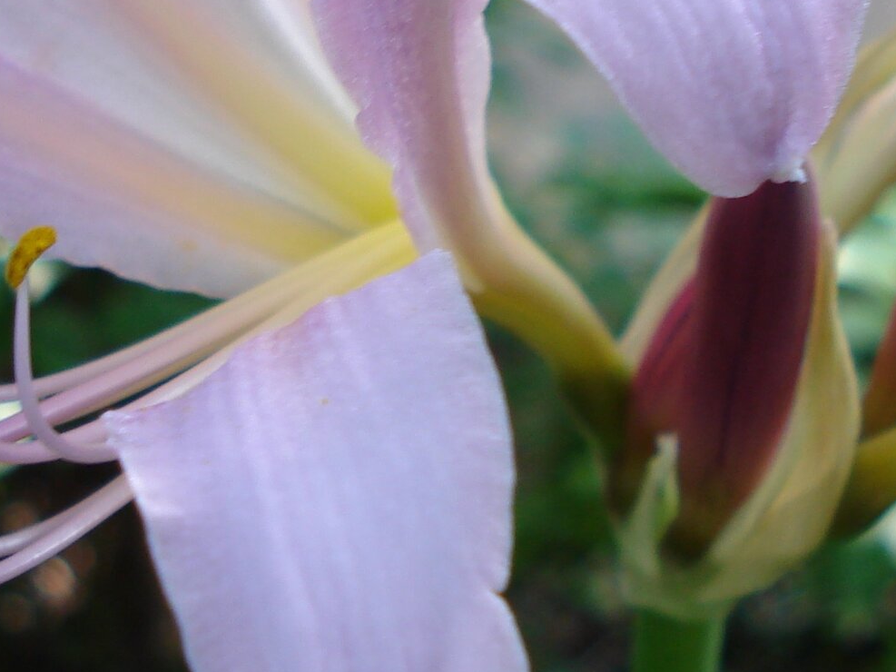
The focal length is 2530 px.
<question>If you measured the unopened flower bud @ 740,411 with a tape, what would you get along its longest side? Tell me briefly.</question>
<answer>End to end, the unopened flower bud @ 740,411 spans about 26 millimeters.</answer>
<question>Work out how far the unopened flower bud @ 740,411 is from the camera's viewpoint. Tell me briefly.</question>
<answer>The unopened flower bud @ 740,411 sits 149 millimeters from the camera.</answer>
